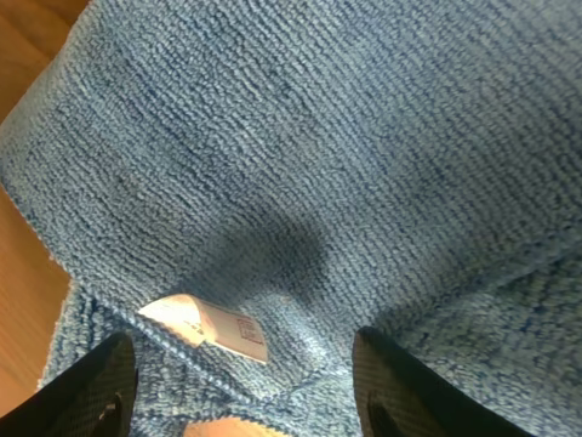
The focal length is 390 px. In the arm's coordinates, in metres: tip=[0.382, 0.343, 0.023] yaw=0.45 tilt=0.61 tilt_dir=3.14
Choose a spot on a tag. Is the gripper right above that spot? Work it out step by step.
Tag: at (198, 321)
Where the gripper would land: (259, 341)
Offset right in the image: about -0.014 m
Offset up in the image: about 0.006 m
Image right, in the arm's axes = (cos(yaw), sin(yaw)) = (cos(0.45), sin(0.45)) = (0.900, 0.435)
Image up, in the arm's axes = (-sin(yaw), cos(yaw)) = (-0.435, 0.900)
Move = offset right * image right + offset up * image up = -0.014 * (0.900, 0.435) + 0.006 * (-0.435, 0.900) = (-0.015, -0.001) m
New position = tip + move = (0.382, 0.343) + (-0.015, -0.001) = (0.367, 0.342) m
Distance to move = sqrt((-0.015)^2 + (-0.001)^2) = 0.015 m
Lined up (within 0.02 m)? 0.015 < 0.02, so yes
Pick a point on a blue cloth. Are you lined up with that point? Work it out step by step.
Blue cloth: at (335, 164)
Where the gripper would land: (259, 341)
Offset right in the image: about 0.014 m
Offset up in the image: about 0.047 m
Image right, in the arm's axes = (cos(yaw), sin(yaw)) = (cos(0.45), sin(0.45)) = (0.900, 0.435)
Image up, in the arm's axes = (-sin(yaw), cos(yaw)) = (-0.435, 0.900)
Move = offset right * image right + offset up * image up = 0.014 * (0.900, 0.435) + 0.047 * (-0.435, 0.900) = (-0.008, 0.048) m
New position = tip + move = (0.382, 0.343) + (-0.008, 0.048) = (0.374, 0.391) m
Distance to move = sqrt((-0.008)^2 + 0.048^2) = 0.049 m
Lined up (within 0.02 m)? 0.049 >= 0.02, so no
